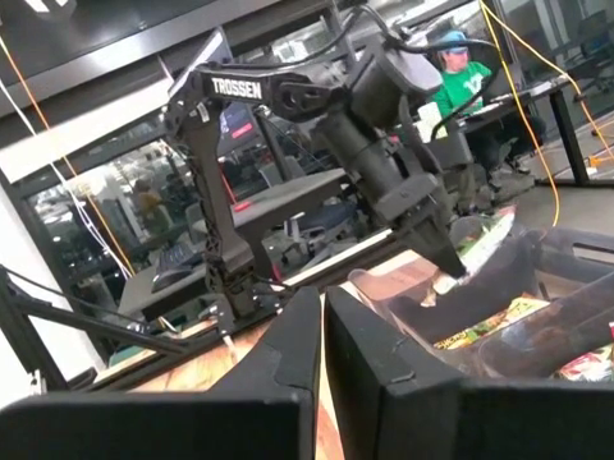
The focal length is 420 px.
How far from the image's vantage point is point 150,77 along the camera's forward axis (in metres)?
3.47

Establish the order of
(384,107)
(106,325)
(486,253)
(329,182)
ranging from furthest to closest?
(329,182) → (106,325) → (486,253) → (384,107)

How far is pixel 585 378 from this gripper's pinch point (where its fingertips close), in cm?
27.9

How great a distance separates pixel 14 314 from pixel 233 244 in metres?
0.39

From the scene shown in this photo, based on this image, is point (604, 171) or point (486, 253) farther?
point (604, 171)

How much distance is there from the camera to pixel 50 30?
3.24 m

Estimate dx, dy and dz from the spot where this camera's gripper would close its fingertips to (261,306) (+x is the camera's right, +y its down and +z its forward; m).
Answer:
(-0.091, 0.127, 0.680)

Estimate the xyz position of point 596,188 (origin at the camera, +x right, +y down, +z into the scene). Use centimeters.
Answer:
(204.4, -29.4, 303.7)

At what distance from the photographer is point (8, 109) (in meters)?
3.20

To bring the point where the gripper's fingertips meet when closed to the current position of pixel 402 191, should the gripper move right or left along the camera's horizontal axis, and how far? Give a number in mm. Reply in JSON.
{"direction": "right", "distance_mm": 78}

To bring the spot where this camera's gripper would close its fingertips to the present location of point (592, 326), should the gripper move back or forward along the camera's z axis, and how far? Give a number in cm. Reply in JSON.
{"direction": "forward", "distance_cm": 22.1}

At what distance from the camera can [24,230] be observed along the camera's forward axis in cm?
340.5

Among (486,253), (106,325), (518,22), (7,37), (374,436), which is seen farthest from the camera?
(518,22)

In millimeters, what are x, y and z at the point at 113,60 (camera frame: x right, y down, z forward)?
(-1618, -1415, 3351)

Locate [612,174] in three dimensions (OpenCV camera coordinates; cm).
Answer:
(219.7, -40.1, 310.4)

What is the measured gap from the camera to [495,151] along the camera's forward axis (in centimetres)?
331.5

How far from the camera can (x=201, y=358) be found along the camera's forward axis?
74.2cm

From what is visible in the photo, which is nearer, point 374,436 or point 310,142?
point 374,436

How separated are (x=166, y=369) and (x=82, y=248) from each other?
3.20m

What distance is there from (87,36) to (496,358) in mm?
3949

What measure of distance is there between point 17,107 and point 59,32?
0.71 meters

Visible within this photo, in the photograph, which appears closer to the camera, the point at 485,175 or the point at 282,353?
the point at 282,353

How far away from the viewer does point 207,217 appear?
26.82 inches

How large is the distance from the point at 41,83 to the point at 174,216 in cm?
152.6

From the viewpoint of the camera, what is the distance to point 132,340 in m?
0.74

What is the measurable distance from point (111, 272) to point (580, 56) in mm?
4599

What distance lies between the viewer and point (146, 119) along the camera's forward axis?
3.51m
